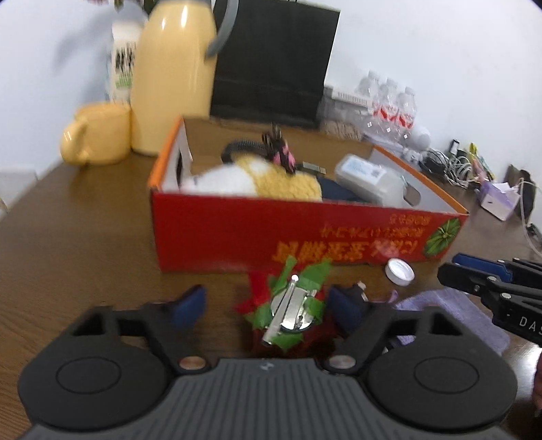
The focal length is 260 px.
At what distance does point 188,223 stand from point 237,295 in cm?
6.3

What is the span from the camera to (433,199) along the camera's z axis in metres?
0.294

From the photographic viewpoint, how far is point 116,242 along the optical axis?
19.8cm

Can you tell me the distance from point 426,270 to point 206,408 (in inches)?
11.04

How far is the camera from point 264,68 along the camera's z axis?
452mm

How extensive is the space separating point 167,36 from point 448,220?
0.430m

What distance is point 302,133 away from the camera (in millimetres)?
376

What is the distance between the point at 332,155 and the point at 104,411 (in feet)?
1.404

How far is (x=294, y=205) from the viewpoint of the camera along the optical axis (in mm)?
167

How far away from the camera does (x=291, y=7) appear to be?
15.02 inches

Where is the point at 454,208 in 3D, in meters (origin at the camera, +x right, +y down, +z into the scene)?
(0.229, -0.016, 0.259)

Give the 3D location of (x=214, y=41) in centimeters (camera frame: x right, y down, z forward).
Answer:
(-8.0, -25.6, 29.5)

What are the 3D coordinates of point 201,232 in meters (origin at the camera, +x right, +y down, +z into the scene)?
(-0.046, 0.008, 0.164)

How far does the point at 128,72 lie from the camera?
35.5cm

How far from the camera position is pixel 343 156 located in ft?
1.364

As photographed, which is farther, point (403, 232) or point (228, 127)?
point (228, 127)

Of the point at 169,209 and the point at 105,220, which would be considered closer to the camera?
the point at 169,209

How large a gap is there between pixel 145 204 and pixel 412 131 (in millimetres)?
707

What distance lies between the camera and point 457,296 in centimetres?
19.5

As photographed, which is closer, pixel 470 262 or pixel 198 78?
pixel 470 262

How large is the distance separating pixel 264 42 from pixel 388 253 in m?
0.452

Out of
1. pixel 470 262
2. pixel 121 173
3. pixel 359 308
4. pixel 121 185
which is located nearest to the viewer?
pixel 359 308

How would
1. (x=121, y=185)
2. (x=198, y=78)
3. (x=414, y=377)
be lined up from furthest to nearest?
(x=198, y=78) → (x=121, y=185) → (x=414, y=377)
